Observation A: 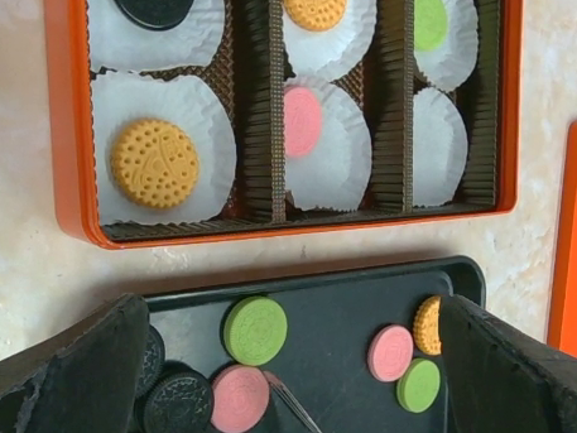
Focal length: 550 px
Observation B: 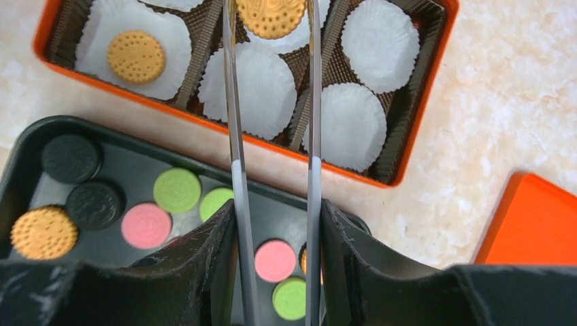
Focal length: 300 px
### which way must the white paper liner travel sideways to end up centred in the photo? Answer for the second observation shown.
left

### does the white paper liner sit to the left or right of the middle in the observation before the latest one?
left

